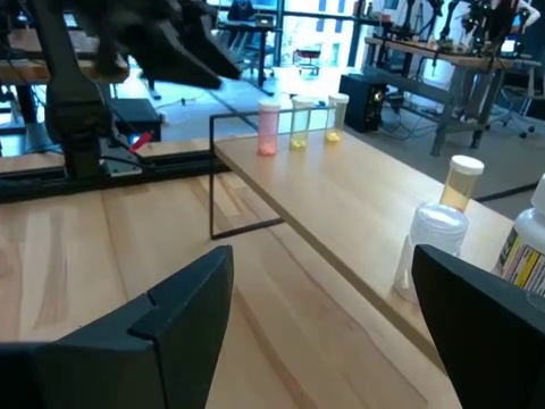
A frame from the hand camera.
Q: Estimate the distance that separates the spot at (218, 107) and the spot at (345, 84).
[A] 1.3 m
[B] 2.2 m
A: A
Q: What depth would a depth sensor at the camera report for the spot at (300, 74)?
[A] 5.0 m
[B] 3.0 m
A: A
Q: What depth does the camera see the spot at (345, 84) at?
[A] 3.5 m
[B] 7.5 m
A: A
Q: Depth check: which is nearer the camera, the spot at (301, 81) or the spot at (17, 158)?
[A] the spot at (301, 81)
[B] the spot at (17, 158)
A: B
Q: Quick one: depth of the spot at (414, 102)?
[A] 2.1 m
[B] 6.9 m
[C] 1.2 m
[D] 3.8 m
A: D
